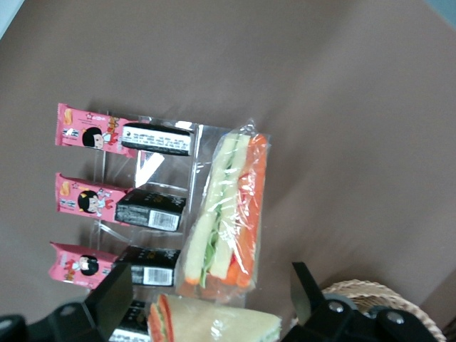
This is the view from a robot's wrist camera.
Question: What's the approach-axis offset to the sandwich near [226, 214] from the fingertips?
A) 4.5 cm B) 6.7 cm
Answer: B)

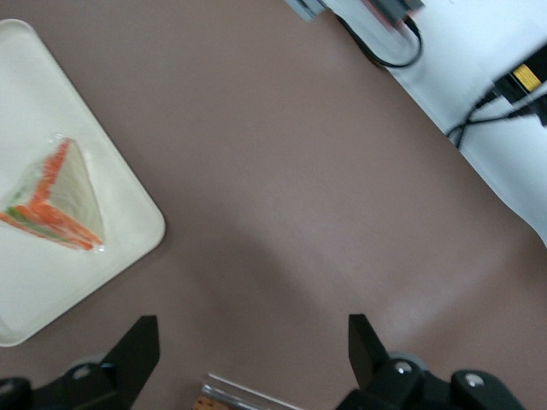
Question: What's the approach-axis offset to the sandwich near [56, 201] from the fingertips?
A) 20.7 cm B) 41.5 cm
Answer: A)

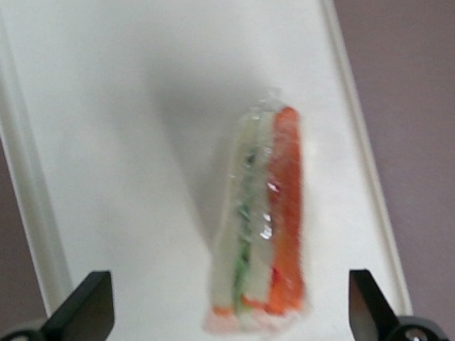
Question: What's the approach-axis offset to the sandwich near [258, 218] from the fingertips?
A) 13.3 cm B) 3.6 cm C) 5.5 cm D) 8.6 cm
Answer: D)

